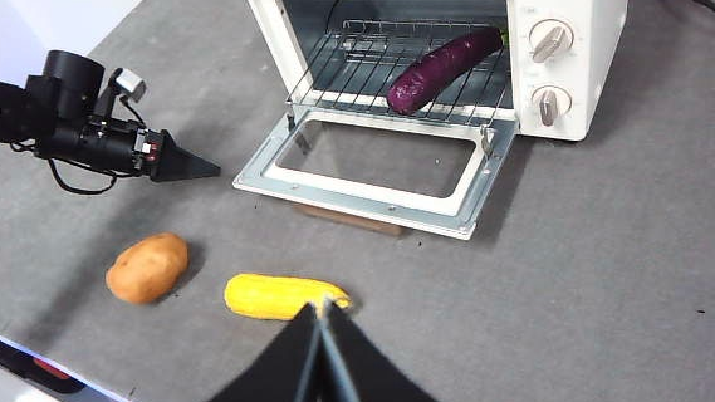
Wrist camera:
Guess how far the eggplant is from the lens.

roughly 574 mm

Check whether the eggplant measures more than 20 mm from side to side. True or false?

true

